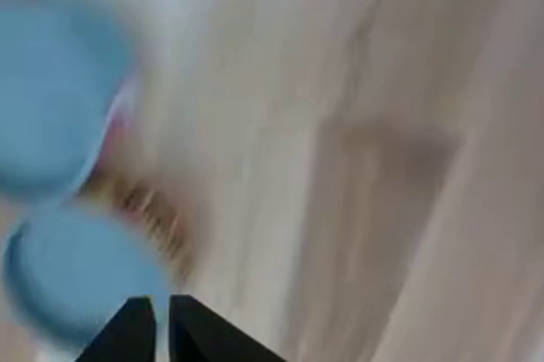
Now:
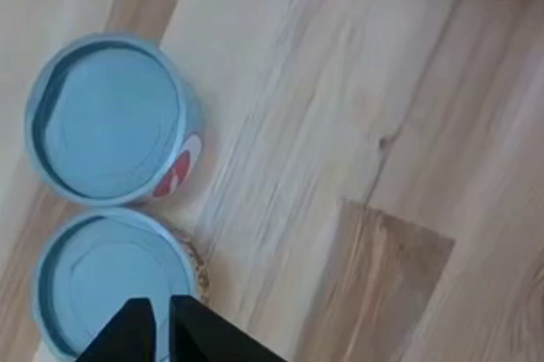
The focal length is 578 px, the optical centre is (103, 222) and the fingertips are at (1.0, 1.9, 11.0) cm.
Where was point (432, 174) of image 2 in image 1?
[425, 63]
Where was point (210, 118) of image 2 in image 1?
[143, 46]
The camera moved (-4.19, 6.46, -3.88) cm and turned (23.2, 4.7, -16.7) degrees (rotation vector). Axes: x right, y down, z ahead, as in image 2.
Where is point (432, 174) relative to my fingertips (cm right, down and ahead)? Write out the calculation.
In image 1: (425, 63)
Lens distortion: small
With the camera's turn undone = (425, 63) rotated by (-23.2, -4.7, 16.7) degrees = (364, 389)
Parallax in y = 389 - 174 = 215 px
Pixels from centre = 389 - 222 = 167 px
Depth = (focal length · move down - pixels from centre · move ahead) / parallax = (578 · 6.46 - 167 · (-3.88)) / 215 = (3733.88 - (-647.96)) / 215 = 4381.84 / 215 = 20.4 cm
Right of the camera ≈ 11.8 cm
Down from the camera ≈ -1.7 cm
Offset = (right, down, depth) - fingertips = (11.8, -1.7, 20.4) - (1.0, 1.9, 11.0) = (10.8, -3.6, 9.4) cm
Between the fingers? no
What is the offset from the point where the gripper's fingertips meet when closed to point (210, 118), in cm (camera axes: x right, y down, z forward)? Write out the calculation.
In image 1: (143, 46)
Lens distortion: small
With the camera's turn undone = (143, 46) rotated by (-23.2, -4.7, 16.7) degrees = (108, 294)
Parallax in y = 294 - 118 = 176 px
Pixels from centre = 294 - 222 = 72 px
Depth = (focal length · move down - pixels from centre · move ahead) / parallax = (578 · 6.46 - 72 · (-3.88)) / 176 = (3733.88 - (-279.36)) / 176 = 4013.24 / 176 = 22.8 cm
Right of the camera = (x - centre x) · depth / focal length = (210 - 103) · 22.8 / 578 = 4.2 cm
Down from the camera = (y - centre y) · depth / focal length = (118 - 222) · 22.8 / 578 = -4.1 cm
Offset = (right, down, depth) - fingertips = (4.2, -4.1, 22.8) - (1.0, 1.9, 11.0) = (3.2, -6.0, 11.8) cm
Between the fingers? no
